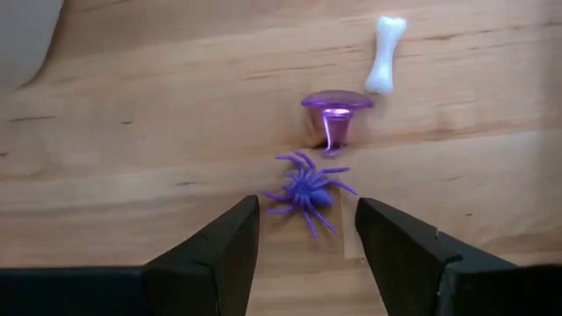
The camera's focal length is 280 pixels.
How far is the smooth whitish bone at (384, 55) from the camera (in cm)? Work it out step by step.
Actual size ≈ 2.5 cm
Opposite edges: (376, 93), (393, 16)
Size in the image = √((393 - 376)² + (93 - 16)²) = 79 px
Depth = focal length × actual size / size in the image = 280 × 2.5 / 79 = 8.9 cm
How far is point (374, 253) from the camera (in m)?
0.09
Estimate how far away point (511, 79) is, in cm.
9.2
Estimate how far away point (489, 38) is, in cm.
9.1
